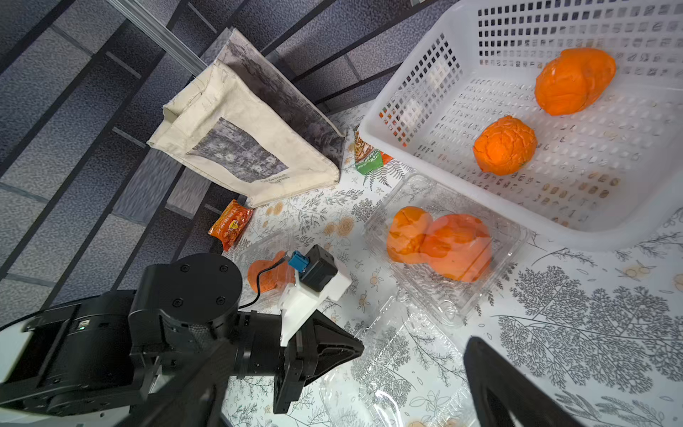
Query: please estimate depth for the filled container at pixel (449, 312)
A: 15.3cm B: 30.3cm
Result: B
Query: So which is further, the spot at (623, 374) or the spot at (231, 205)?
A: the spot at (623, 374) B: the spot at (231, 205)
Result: B
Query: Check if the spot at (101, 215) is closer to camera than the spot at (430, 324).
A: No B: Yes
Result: A
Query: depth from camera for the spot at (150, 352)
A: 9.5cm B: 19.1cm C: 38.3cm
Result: B
